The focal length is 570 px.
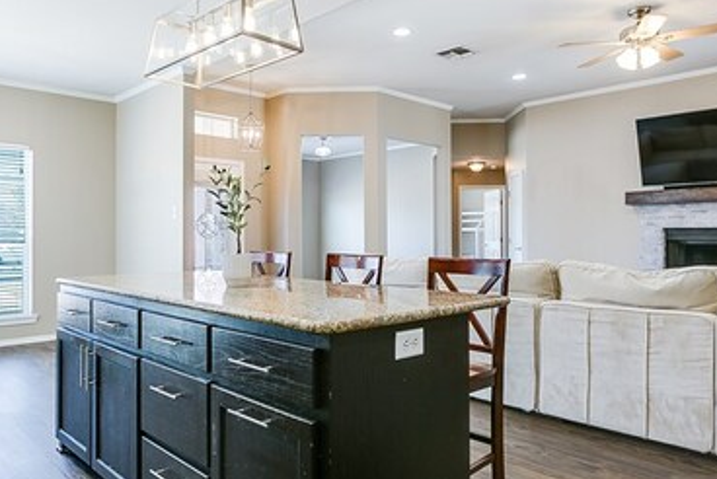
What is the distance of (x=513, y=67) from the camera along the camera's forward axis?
20.2ft

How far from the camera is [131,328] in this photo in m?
2.34

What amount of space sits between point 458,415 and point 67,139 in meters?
5.97

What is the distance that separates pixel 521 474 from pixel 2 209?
574 centimetres

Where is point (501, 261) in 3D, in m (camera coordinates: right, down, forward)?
(0.65, 0.10, 2.66)

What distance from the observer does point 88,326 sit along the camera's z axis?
2692 millimetres

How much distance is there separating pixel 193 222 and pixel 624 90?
5.33 metres

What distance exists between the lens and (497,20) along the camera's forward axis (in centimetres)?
473

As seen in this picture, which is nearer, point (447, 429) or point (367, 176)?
point (447, 429)

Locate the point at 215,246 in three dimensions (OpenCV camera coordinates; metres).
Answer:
(-1.52, 0.07, 5.94)

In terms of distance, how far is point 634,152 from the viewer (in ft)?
23.0

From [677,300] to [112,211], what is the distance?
19.3ft

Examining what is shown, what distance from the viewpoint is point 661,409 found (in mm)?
3159

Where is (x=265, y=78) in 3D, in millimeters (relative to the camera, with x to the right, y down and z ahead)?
(-1040, -1789, 6246)

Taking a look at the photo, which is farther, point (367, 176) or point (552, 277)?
point (367, 176)

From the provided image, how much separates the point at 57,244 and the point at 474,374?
5.48 meters

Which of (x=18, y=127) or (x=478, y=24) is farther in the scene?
(x=18, y=127)

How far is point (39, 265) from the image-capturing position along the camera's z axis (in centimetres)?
610

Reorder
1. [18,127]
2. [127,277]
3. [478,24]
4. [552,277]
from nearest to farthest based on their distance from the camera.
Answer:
[127,277]
[552,277]
[478,24]
[18,127]

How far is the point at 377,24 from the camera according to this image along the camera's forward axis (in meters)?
4.74

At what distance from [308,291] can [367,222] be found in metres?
4.35

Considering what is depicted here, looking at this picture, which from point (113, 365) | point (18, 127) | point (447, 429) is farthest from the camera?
point (18, 127)

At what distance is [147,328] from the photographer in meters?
2.23
